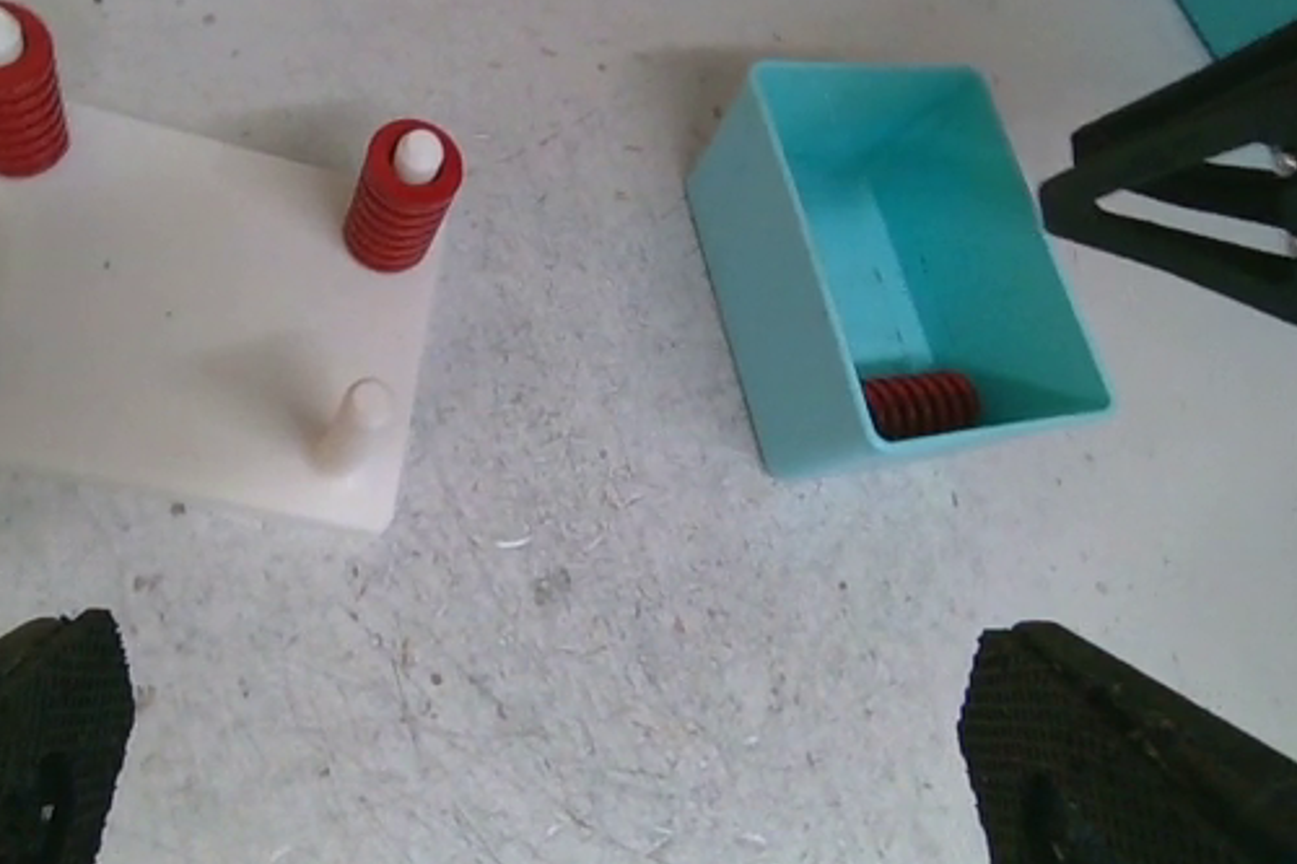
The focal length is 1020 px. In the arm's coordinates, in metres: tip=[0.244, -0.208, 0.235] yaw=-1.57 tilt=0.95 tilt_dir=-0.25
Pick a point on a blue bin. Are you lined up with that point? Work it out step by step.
Blue bin: pixel (859, 195)
Going straight down, the gripper lands at: (303, 773)
Gap right in the picture ~ 0.213 m
Gap up in the picture ~ 0.235 m
Picture right, in the arm's axes = (cos(yaw), sin(yaw)) = (cos(-1.57), sin(-1.57)) = (0.001, -1.000)
Picture up, in the arm's axes = (-sin(yaw), cos(yaw)) = (1.000, 0.001)
Move = gap right * picture right + gap up * picture up = 0.213 * (0.001, -1.000) + 0.235 * (1.000, 0.001) = (0.235, -0.213) m
Goal = tip + move = (0.244, -0.208) + (0.235, -0.213) = (0.479, -0.421) m
Length of the move = sqrt(0.235**2 + (-0.213)**2) = 0.317 m
Lined up (within 0.02 m)? 0.317 >= 0.02, so no
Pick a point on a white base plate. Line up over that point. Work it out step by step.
White base plate: pixel (162, 297)
Going straight down, the gripper lands at: (303, 773)
Gap right in the picture ~ -0.061 m
Gap up in the picture ~ 0.135 m
Picture right, in the arm's axes = (cos(yaw), sin(yaw)) = (cos(-1.57), sin(-1.57)) = (0.001, -1.000)
Picture up, in the arm's axes = (-sin(yaw), cos(yaw)) = (1.000, 0.001)
Move = gap right * picture right + gap up * picture up = -0.061 * (0.001, -1.000) + 0.135 * (1.000, 0.001) = (0.135, 0.061) m
Goal = tip + move = (0.244, -0.208) + (0.135, 0.061) = (0.379, -0.147) m
Length of the move = sqrt(0.135**2 + 0.061**2) = 0.148 m
Lined up already (within 0.02 m)? 0.148 >= 0.02, so no
